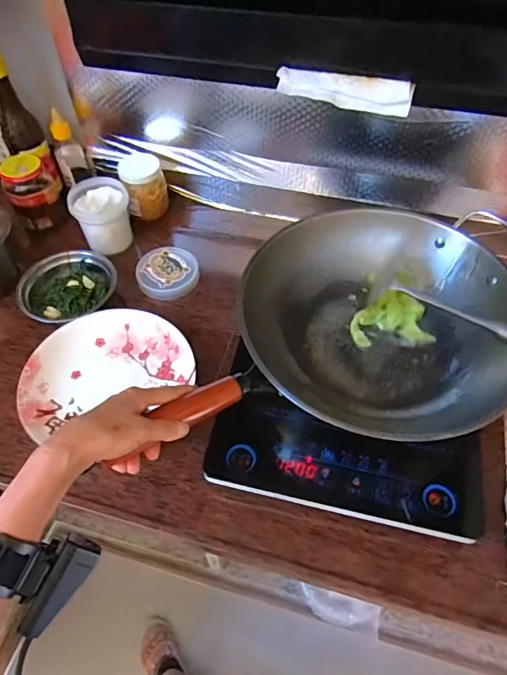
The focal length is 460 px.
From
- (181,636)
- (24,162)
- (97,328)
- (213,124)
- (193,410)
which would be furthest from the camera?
(181,636)

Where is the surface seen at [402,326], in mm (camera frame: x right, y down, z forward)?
(209, -16, 653)

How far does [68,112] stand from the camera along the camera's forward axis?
817mm

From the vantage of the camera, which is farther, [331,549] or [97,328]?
[97,328]

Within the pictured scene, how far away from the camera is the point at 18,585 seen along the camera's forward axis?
0.328 meters

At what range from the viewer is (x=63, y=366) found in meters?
0.656

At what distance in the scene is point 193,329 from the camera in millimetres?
718

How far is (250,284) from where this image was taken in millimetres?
586

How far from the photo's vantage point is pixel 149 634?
112.0 centimetres

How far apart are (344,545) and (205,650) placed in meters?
1.228

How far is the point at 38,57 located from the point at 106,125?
0.496 feet

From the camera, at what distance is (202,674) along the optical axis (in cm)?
145.7

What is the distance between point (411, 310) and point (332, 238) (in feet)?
0.496

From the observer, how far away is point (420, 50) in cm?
80.3

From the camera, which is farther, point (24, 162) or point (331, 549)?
point (24, 162)

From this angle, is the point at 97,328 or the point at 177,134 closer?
the point at 97,328

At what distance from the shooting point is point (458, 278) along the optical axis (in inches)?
25.39

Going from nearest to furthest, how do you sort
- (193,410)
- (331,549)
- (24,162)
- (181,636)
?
(193,410) < (331,549) < (24,162) < (181,636)

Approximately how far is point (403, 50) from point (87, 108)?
22.64 inches

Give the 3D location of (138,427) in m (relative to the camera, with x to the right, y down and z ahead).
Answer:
(-0.098, 0.077, 0.394)

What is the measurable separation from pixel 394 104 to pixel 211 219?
42.8 cm

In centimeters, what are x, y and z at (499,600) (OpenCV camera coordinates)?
(26.5, 28.4, 50.5)

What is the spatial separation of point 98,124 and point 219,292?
41.8cm
